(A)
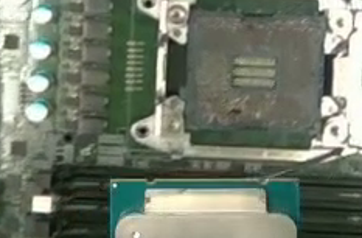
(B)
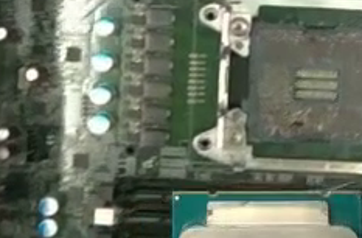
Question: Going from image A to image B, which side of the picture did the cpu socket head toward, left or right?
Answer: right

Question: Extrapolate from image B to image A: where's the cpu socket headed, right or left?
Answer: left

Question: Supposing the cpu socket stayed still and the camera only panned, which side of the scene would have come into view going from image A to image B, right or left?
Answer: left

